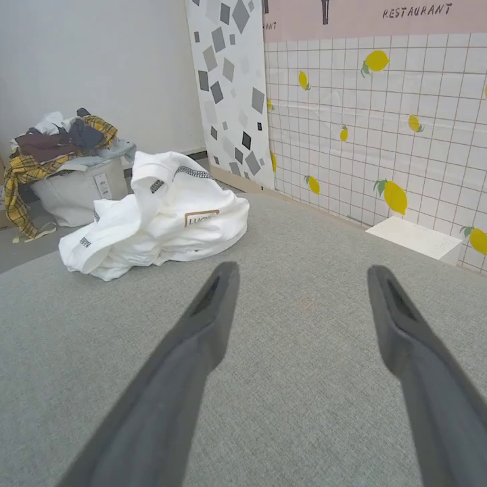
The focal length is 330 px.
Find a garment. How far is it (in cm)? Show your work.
Pixel: (178, 222)
Edge pixels: (117, 277), (208, 173)
Span in pixels = √((208 − 117)² + (277 − 173)²) = 138 px
True span ≈ 16.8 cm
Distance from the camera = focal length × true span ÷ span in pixels = 330 × 16.8 ÷ 138 = 40.2 cm
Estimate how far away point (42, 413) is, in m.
0.256
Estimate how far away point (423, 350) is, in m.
0.077
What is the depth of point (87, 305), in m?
0.364
